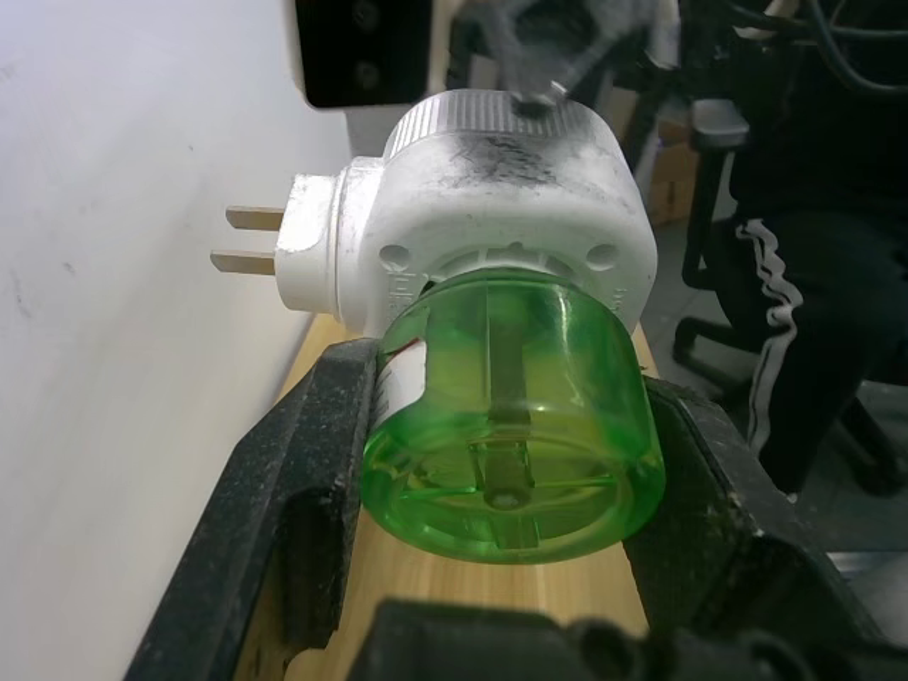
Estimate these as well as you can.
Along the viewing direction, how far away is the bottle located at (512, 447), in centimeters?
7.0 cm.
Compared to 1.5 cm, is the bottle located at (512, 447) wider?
Yep.
